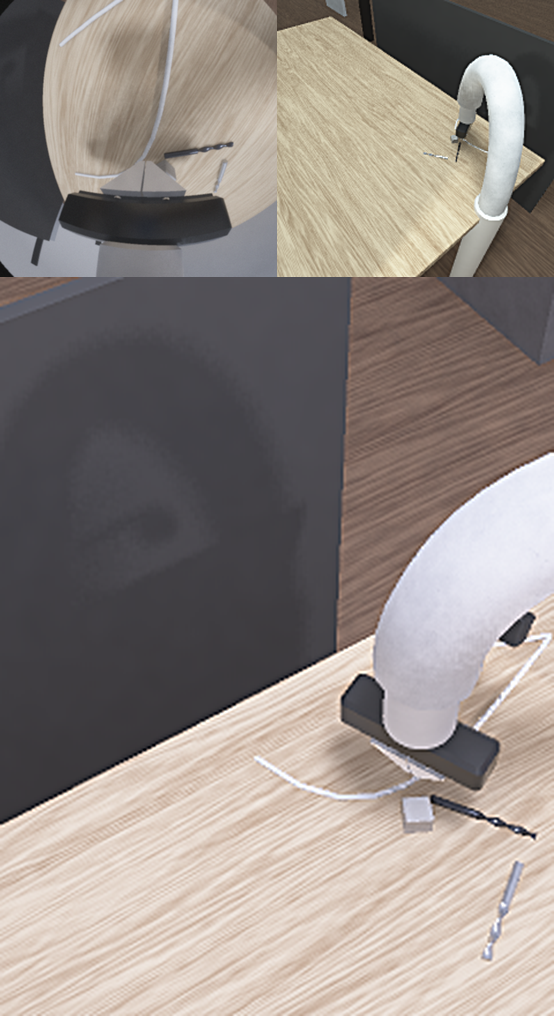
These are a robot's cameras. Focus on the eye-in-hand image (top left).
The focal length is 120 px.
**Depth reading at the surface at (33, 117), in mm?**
around 404 millimeters

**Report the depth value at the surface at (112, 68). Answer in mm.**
around 91 millimeters

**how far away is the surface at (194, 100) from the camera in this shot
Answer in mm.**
around 98 millimeters

